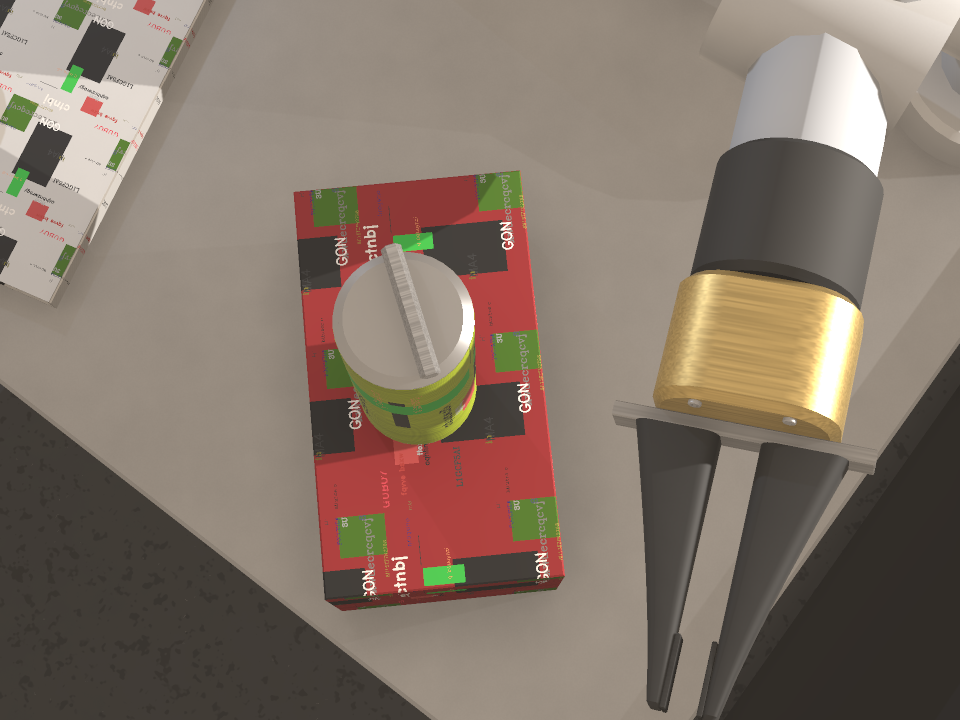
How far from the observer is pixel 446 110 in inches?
32.71

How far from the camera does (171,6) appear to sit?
831 mm

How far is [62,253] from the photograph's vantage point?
802 millimetres

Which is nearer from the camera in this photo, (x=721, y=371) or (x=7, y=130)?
(x=721, y=371)

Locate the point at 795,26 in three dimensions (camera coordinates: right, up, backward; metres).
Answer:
(0.121, 0.127, -0.596)

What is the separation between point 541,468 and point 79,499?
0.950 meters

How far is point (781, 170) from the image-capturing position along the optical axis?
0.574 meters

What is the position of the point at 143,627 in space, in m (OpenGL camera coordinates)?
(-0.328, -0.260, -1.520)

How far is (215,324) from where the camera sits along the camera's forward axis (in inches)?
31.74

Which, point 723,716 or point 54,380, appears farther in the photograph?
point 723,716

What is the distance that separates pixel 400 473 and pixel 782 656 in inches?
32.46

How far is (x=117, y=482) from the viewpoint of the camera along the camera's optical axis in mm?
1550

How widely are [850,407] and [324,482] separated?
277 millimetres

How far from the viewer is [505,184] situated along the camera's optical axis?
73.0 cm

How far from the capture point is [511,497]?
698mm

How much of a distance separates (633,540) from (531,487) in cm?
10.4

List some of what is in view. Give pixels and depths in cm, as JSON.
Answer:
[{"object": "can", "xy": [391, 354], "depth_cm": 57.5}]

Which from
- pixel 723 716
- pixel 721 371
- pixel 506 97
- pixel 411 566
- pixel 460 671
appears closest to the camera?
pixel 721 371
